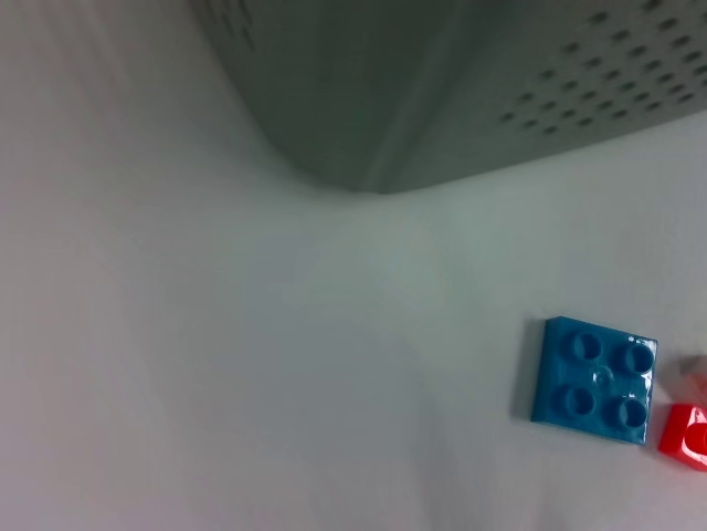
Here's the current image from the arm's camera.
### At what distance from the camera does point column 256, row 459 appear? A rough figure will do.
Depth: 19 centimeters.

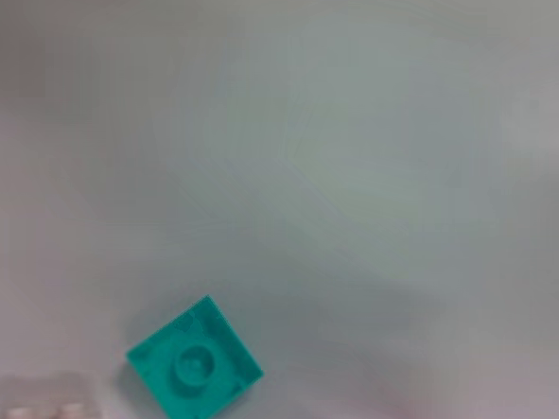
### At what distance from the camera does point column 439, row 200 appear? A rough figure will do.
Depth: 22 centimeters.

